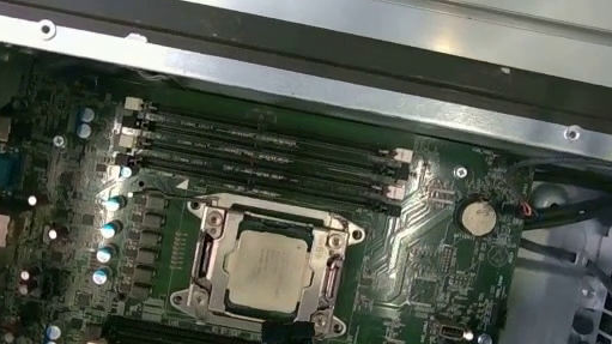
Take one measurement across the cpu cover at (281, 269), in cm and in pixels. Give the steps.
Physical span ≈ 8.3 cm
Edge pixels: (195, 253), (339, 281)
Apparent span = sqrt((339 - 195)^2 + (281 - 253)^2) = 147 px
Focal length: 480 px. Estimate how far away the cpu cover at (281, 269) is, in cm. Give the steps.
Distance = focal length * physical span / apparent span = 480 * 8.3 / 147 = 27.1 cm
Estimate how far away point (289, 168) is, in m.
0.270
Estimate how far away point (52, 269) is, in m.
0.270
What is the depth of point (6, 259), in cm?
26.1
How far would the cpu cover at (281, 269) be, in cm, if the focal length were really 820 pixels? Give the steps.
Distance = focal length * physical span / apparent span = 820 * 8.3 / 147 = 46.3 cm
